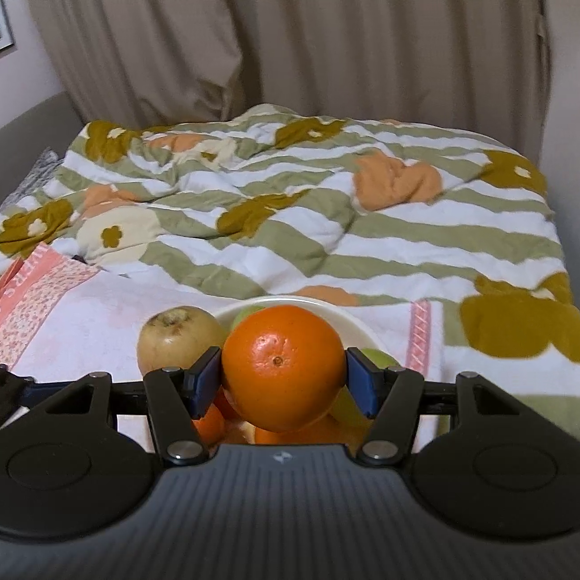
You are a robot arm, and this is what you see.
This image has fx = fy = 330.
Camera-to-green apple seen at x=344, y=409 range?
Answer: About 19.3 centimeters.
With the gripper opened to 2 centimeters, will the big round smooth orange seen at x=282, y=357 fit between the fingers? Reply YES or NO.
Answer: NO.
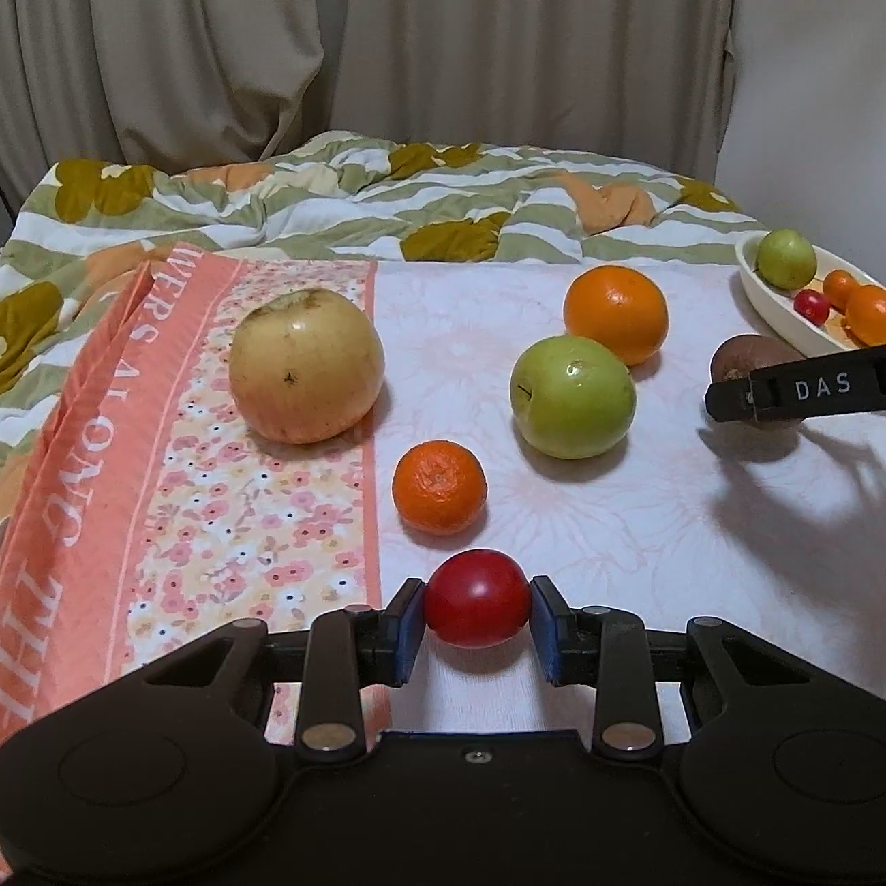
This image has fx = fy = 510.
Camera-to-small red fruit seen at x=810, y=302 range?
Answer: About 30.2 centimeters.
With the gripper opened to 2.3 centimeters, will the green apple seen at x=571, y=392 fit between the fingers? Reply YES or NO.
Answer: NO.
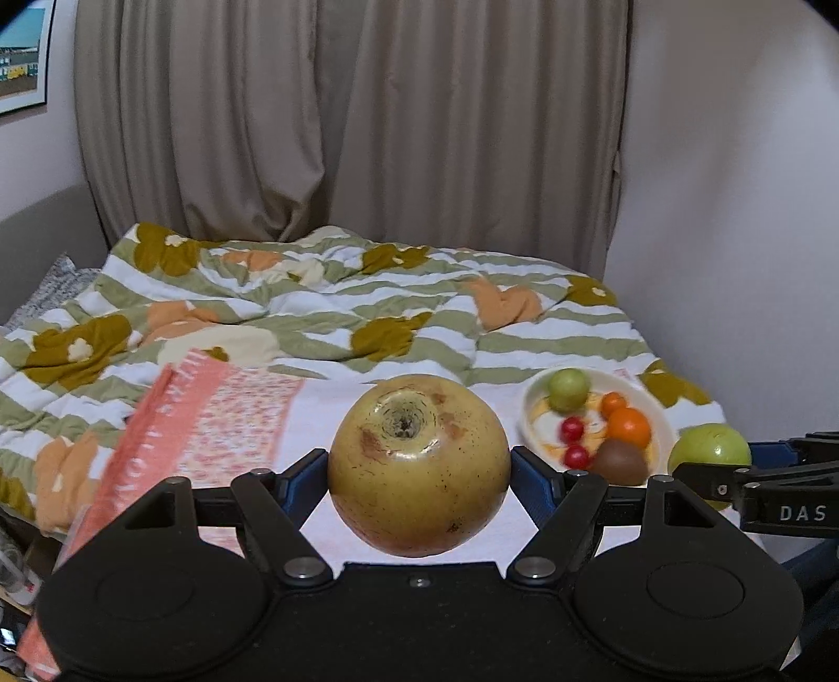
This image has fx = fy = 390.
Camera-to-striped quilt seen at x=330, y=304 range?
Answer: About 93.9 centimeters.
With the gripper opened to 10 centimeters, will the yellow apple seen at x=420, y=453 fit between the fingers? Reply YES or NO.
Answer: YES.
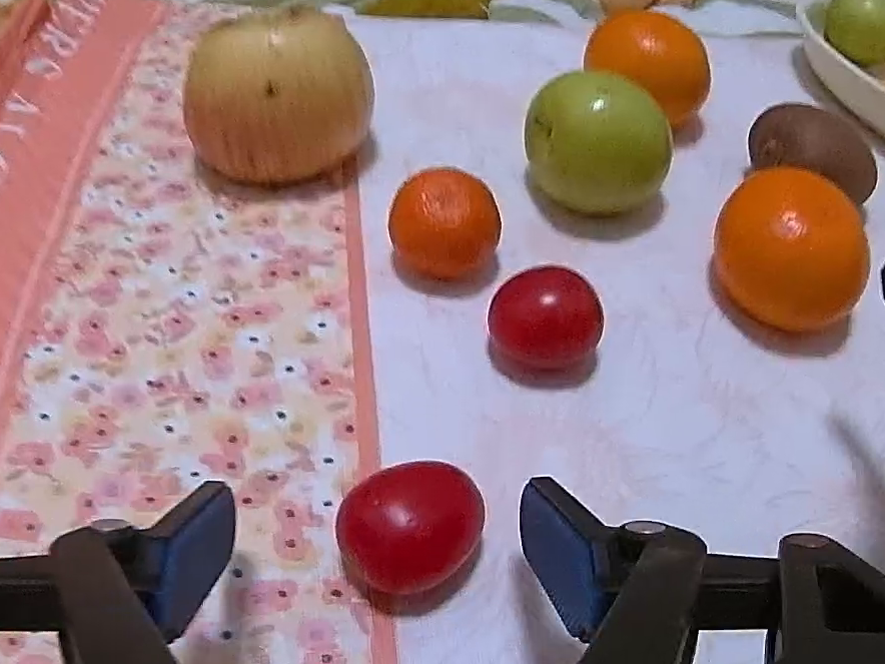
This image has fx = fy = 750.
Camera-to-small red cherry tomato seen at x=409, y=526 range?
Answer: About 16.1 centimeters.
With the gripper opened to 6.3 centimeters, will the small red cherry tomato seen at x=409, y=526 fit between the fingers? Reply YES or NO.
Answer: YES.
